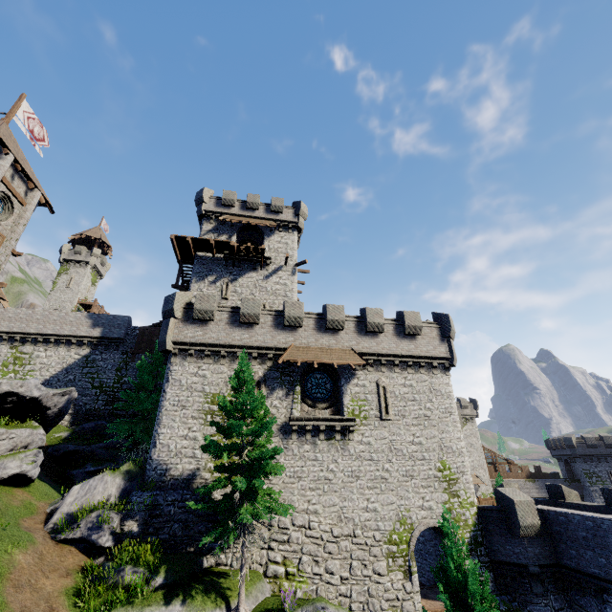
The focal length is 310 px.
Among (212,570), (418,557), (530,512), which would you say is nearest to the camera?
(212,570)

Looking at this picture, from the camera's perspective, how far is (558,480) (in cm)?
5259

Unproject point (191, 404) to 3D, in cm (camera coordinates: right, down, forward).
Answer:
(-685, 588, 1834)

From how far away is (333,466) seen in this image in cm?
1830

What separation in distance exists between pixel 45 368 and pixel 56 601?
82.1 feet

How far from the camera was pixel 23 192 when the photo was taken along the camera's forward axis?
23328 millimetres

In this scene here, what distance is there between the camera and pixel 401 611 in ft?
50.9

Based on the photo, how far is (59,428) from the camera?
26125mm

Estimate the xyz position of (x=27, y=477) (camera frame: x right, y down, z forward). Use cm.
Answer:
(-1540, 948, 1691)

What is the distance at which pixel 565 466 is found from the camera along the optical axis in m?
57.1

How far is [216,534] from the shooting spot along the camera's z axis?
1227 cm

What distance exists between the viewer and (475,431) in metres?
54.7

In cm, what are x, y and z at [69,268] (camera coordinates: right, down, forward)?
(-4479, -715, 5791)

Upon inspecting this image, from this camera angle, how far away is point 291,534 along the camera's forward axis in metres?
15.9

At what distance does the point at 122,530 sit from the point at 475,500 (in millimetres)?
19802

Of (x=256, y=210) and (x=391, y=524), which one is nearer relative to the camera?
(x=391, y=524)

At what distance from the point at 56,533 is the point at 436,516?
1964 centimetres

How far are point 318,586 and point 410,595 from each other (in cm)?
509

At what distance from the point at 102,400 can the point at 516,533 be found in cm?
3369

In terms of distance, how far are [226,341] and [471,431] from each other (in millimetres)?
52946

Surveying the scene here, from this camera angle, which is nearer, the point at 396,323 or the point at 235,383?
the point at 235,383

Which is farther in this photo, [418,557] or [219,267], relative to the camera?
[219,267]

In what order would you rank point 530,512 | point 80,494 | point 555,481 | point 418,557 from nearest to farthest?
point 80,494 → point 530,512 → point 418,557 → point 555,481
